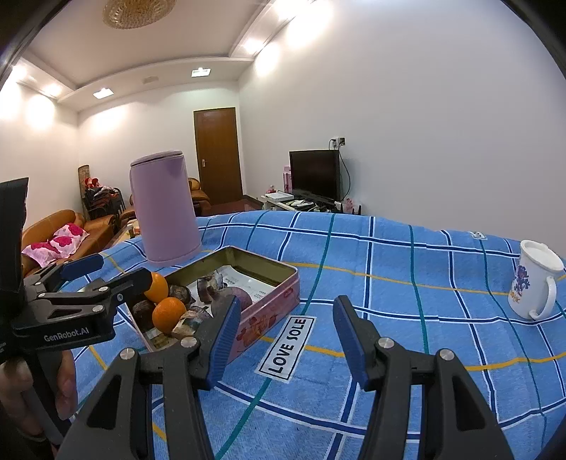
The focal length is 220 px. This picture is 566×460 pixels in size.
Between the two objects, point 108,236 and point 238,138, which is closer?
point 108,236

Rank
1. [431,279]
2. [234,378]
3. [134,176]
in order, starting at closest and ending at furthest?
[234,378], [431,279], [134,176]

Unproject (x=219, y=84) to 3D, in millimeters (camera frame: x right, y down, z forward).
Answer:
(-1382, -3316, 3456)

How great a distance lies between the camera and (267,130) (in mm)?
2922

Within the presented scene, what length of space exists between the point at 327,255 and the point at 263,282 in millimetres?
119

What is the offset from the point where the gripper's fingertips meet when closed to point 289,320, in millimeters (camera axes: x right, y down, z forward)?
(4, 57, 128)

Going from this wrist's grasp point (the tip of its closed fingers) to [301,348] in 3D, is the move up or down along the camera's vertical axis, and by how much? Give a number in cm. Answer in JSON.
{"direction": "down", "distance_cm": 7.3}

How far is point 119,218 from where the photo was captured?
2.705m

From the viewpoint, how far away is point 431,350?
178 mm

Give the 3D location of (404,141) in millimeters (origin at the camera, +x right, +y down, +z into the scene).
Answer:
(785, -678, 1166)

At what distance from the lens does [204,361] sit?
2.61 inches

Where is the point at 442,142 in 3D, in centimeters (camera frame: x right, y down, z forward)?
(92.0, -59.8, 92.4)

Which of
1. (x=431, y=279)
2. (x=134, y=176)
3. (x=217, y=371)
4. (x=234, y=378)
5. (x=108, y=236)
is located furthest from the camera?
(x=108, y=236)

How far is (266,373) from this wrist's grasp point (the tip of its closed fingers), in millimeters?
106

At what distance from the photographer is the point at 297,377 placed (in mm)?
177

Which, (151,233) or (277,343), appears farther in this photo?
(151,233)

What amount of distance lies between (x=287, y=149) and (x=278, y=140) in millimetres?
268

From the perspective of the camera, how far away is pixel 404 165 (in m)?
1.227

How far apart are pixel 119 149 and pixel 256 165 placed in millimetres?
2798

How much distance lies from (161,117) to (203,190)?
5.942ft

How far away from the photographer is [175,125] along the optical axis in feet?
11.095

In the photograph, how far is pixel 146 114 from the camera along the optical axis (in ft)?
9.888

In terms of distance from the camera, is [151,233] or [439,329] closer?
[439,329]

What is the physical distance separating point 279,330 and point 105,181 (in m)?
4.637

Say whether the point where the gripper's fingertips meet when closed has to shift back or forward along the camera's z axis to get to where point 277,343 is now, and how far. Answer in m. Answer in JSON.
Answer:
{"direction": "forward", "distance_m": 0.090}

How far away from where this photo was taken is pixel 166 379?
2.08 inches

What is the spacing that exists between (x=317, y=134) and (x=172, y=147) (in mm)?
3051
